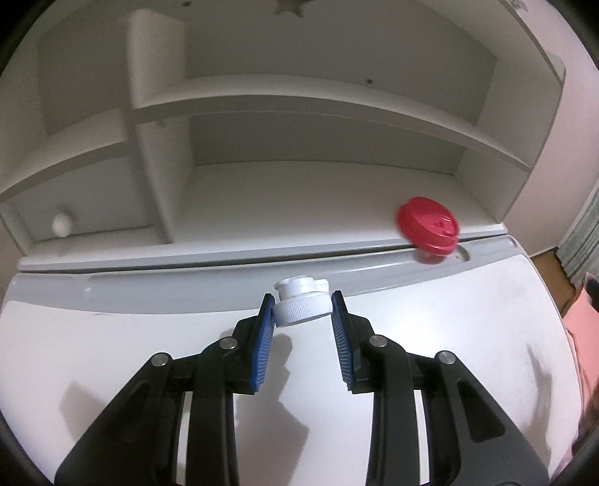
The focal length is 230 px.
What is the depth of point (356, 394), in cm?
12.5
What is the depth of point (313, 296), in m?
0.106
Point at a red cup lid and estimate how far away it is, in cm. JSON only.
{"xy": [429, 226], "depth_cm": 22.3}
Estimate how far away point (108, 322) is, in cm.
12.6
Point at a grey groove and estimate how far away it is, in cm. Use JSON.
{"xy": [187, 284], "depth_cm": 16.7}
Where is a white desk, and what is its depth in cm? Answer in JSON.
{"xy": [462, 317], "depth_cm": 17.2}
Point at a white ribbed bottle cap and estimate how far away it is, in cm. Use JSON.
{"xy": [301, 307], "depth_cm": 10.4}
